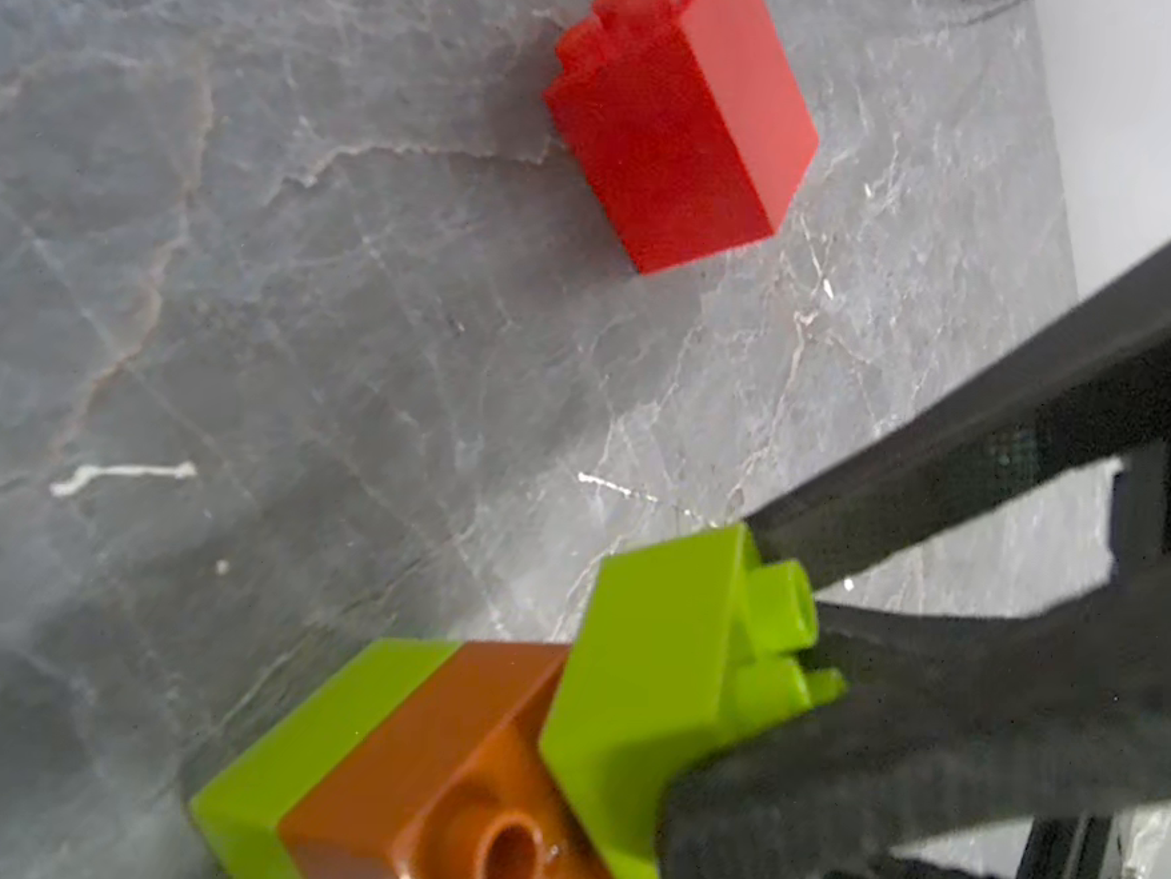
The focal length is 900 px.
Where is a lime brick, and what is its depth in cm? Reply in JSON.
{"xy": [680, 675], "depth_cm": 9.1}
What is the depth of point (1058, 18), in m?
0.535
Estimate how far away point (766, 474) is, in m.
0.222
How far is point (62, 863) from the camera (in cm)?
9.5
